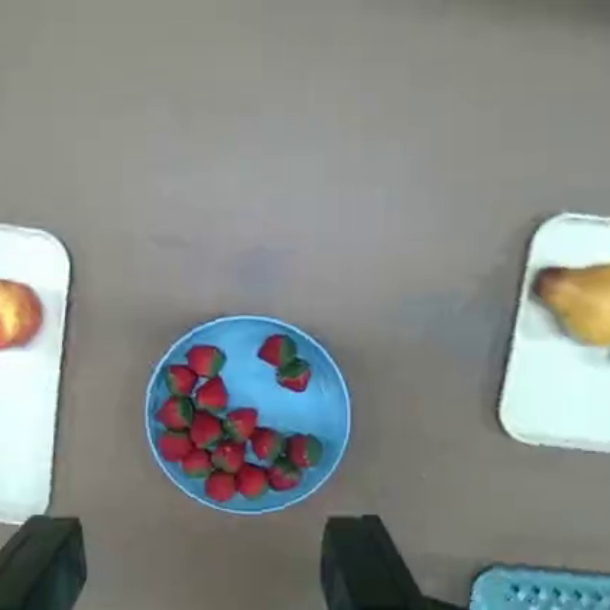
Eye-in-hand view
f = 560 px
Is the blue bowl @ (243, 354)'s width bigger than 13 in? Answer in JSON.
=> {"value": false}
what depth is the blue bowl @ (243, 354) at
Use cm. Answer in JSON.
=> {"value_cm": 55.1}
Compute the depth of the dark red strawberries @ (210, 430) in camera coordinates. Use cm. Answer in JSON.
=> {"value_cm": 53.9}
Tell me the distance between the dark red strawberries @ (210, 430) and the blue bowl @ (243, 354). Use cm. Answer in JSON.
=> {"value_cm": 8.0}
